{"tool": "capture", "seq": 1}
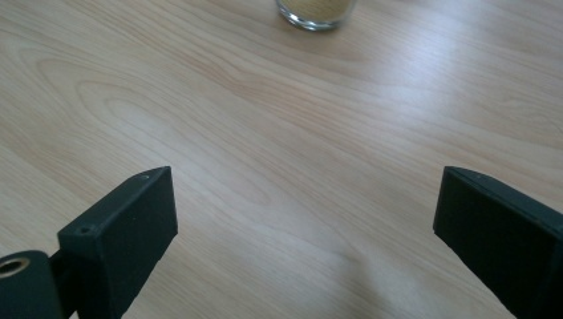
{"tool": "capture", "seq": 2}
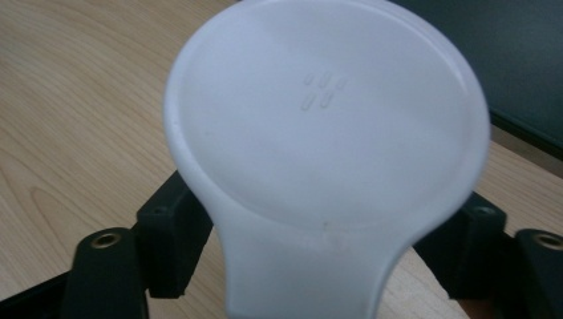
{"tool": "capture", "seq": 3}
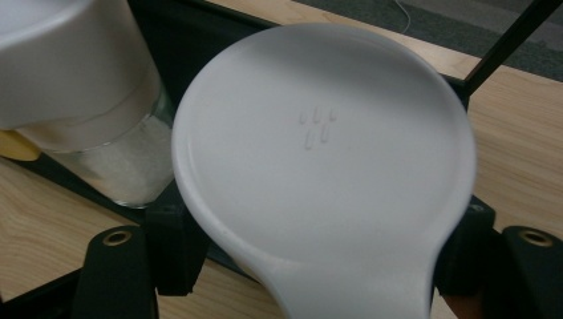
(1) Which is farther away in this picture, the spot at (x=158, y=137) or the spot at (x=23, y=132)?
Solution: spot at (x=158, y=137)
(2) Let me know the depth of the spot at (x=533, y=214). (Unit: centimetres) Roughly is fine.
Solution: 20
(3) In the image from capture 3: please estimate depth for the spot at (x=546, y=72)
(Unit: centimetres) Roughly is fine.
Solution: 112
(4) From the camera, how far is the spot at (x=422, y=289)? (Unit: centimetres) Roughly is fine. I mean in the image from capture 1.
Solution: 12
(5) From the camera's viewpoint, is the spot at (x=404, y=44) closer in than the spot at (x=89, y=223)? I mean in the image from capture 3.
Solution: no
